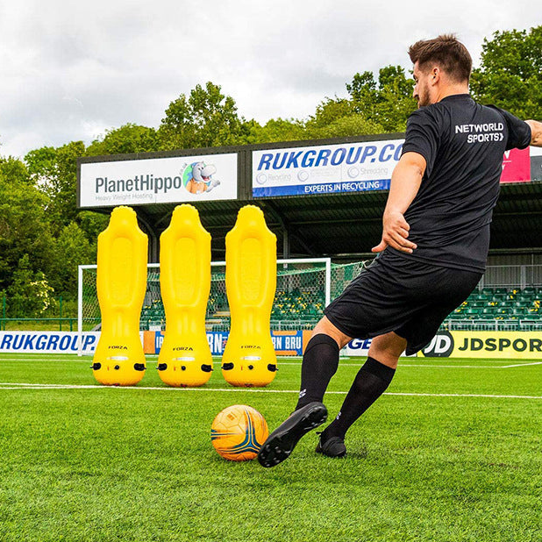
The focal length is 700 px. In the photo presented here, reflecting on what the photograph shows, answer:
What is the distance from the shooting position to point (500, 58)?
158ft

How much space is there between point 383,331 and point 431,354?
54.7 ft

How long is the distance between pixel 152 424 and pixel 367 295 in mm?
2553

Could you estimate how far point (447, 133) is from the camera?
345 centimetres

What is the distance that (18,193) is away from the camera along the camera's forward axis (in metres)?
46.2

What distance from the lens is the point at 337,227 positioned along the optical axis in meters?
32.4

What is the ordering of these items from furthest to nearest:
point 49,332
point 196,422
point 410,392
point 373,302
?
point 49,332, point 410,392, point 196,422, point 373,302

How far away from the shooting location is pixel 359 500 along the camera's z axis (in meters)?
2.92

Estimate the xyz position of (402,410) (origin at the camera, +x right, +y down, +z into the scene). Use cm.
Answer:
(119, 126, 639)

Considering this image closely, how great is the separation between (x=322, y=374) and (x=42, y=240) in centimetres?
4418

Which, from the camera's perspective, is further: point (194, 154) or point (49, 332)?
point (194, 154)

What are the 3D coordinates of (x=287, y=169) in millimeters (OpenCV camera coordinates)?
(637, -3976, 27580)

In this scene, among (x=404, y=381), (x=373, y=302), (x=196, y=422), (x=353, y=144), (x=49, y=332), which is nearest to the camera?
(x=373, y=302)

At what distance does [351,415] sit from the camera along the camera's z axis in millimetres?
3980

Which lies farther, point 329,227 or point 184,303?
point 329,227

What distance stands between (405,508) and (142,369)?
7017 mm

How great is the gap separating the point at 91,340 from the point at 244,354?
11.8 meters

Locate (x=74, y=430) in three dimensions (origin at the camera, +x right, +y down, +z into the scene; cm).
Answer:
(-139, 112, 496)

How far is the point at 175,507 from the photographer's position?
9.23 ft

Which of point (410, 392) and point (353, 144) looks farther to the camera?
point (353, 144)

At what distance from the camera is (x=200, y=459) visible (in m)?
3.87

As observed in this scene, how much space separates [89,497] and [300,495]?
89cm

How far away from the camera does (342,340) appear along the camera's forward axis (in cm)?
363
